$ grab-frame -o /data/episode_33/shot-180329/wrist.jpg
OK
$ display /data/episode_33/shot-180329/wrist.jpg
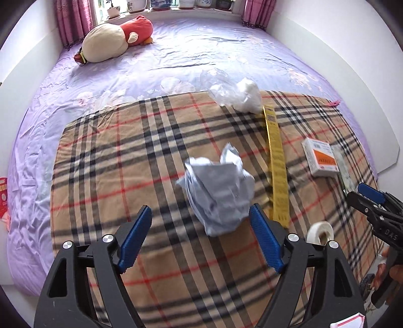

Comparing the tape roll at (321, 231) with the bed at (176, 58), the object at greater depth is the bed.
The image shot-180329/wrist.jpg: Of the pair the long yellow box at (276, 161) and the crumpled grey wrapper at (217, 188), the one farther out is the long yellow box.
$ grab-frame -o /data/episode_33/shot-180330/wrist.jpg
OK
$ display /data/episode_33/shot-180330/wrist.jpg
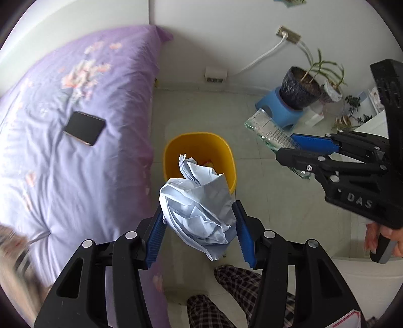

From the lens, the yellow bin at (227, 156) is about 50 centimeters away.
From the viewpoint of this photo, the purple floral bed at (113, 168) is 30 centimeters away.
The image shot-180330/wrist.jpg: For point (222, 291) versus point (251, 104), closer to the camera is point (222, 291).
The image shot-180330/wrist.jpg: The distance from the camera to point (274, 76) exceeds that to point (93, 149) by 58 centimeters.
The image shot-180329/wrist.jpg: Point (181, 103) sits 19 centimeters from the camera.
